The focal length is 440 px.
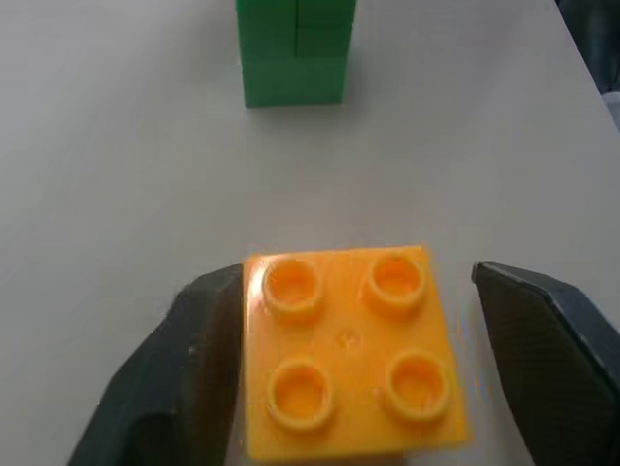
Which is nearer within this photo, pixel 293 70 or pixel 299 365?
pixel 299 365

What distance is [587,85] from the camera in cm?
15.6

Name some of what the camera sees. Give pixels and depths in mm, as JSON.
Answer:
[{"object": "yellow-orange cube", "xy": [349, 355], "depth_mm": 75}]

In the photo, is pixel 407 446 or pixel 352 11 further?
pixel 352 11

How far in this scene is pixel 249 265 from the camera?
0.084m

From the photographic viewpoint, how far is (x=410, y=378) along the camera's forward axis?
0.074 m

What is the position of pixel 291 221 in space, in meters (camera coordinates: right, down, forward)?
(-0.005, -0.003, 0.119)

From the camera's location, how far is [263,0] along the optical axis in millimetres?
109

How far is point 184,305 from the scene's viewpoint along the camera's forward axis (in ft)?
0.261

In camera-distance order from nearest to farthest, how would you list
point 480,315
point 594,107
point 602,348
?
point 602,348 → point 480,315 → point 594,107

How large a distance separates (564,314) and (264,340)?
4.9 centimetres

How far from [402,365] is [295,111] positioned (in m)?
0.092

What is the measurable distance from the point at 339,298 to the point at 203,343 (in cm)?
2.5

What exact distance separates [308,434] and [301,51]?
3.87 inches

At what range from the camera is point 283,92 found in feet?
0.440

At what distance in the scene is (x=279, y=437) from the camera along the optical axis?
0.223 feet

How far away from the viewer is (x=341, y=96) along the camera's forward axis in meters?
0.139

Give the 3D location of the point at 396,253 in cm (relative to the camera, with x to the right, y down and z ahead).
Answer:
(1.6, 0.4, 8.3)
